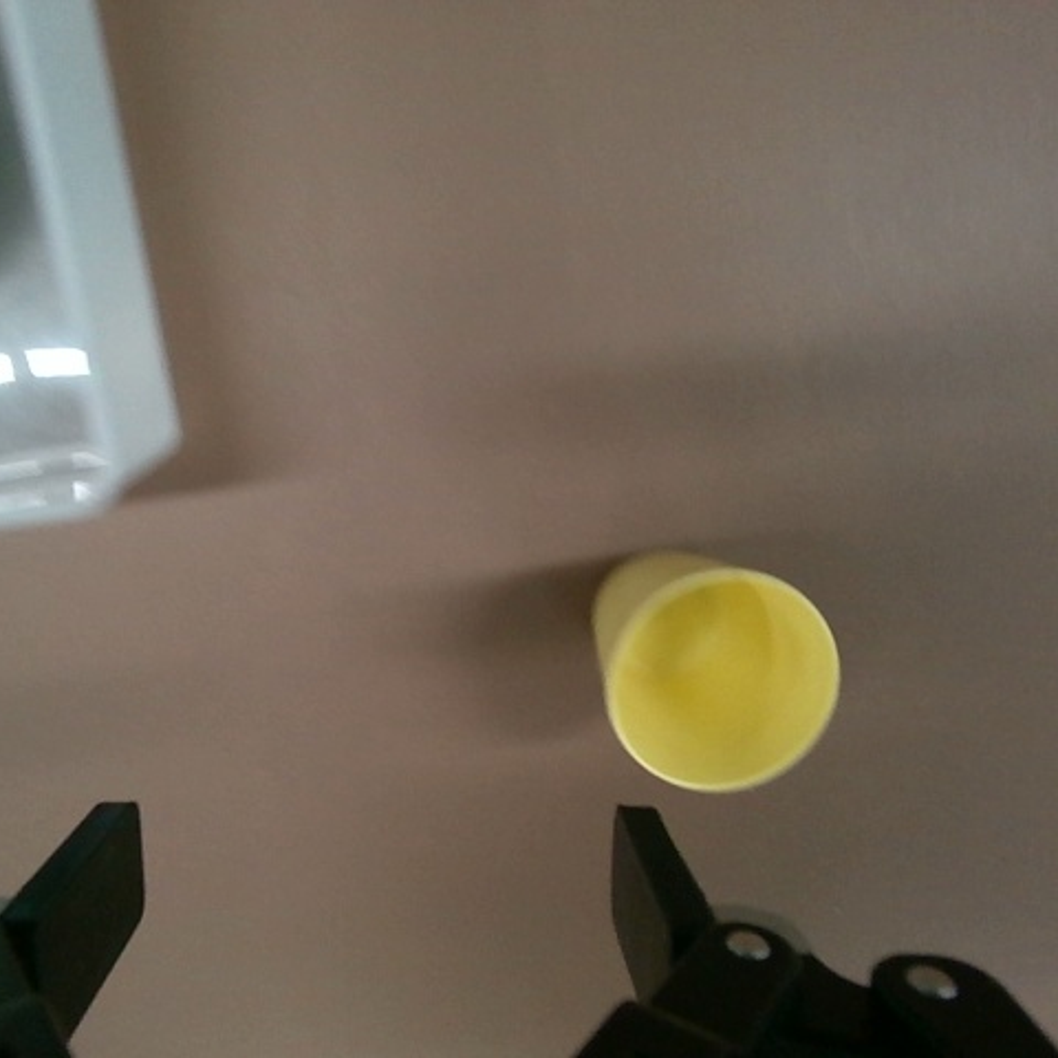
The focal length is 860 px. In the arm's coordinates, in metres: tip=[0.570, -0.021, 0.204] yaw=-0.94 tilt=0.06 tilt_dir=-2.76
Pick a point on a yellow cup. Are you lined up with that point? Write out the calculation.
Yellow cup: pixel (719, 660)
Spot straight below the gripper: (413, 615)
Gap right in the image ≈ 0.125 m
Gap up in the image ≈ -0.017 m
Image right, in the arm's axes = (cos(yaw), sin(yaw)) = (cos(-0.94), sin(-0.94)) = (0.590, -0.808)
Image up, in the arm's axes = (-sin(yaw), cos(yaw)) = (0.808, 0.590)
Move = gap right * image right + gap up * image up = 0.125 * (0.590, -0.808) + (-0.017) * (0.808, 0.590) = (0.060, -0.111) m
Target = tip + move = (0.570, -0.021) + (0.060, -0.111) = (0.630, -0.132) m
Length of the move = sqrt(0.060^2 + (-0.111)^2) = 0.126 m
Lined up (within 0.02 m)? 0.126 >= 0.02, so no
